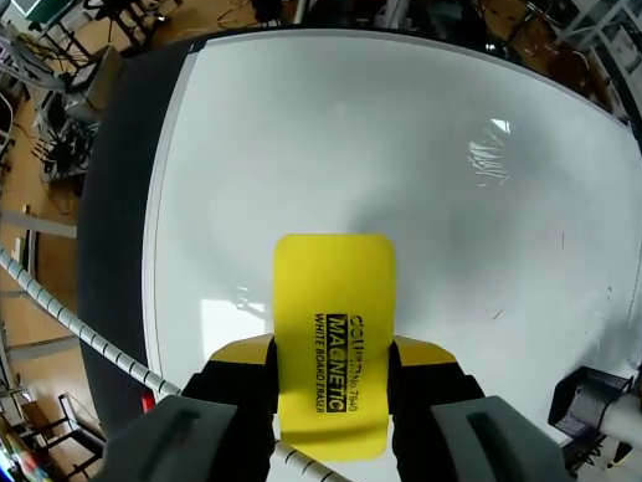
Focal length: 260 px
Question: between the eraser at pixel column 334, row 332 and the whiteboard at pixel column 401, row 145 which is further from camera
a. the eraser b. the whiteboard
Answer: b.

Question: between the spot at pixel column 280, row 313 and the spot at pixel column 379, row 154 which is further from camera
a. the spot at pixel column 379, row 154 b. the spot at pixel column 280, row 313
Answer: a.

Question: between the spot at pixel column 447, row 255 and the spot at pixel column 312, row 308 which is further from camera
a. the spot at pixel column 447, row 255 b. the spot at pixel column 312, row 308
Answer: a.

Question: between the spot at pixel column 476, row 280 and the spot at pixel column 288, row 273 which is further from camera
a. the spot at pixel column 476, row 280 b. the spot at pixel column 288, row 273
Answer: a.

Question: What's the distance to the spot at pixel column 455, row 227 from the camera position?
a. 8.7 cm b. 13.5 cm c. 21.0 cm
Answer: c.

